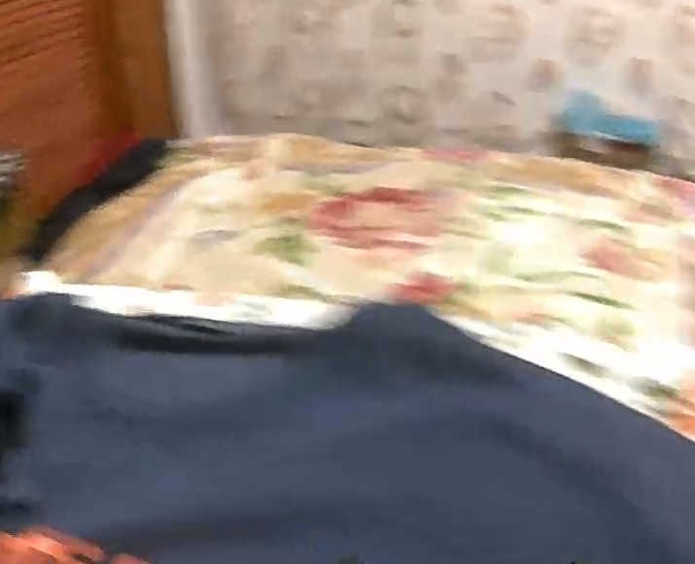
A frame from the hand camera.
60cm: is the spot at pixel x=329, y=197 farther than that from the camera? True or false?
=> True.
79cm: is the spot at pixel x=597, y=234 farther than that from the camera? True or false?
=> True.
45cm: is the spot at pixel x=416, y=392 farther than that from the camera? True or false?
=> False.
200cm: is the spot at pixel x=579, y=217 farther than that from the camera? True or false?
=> False.
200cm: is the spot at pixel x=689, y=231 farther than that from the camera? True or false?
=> False.
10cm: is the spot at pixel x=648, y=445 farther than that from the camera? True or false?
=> True.
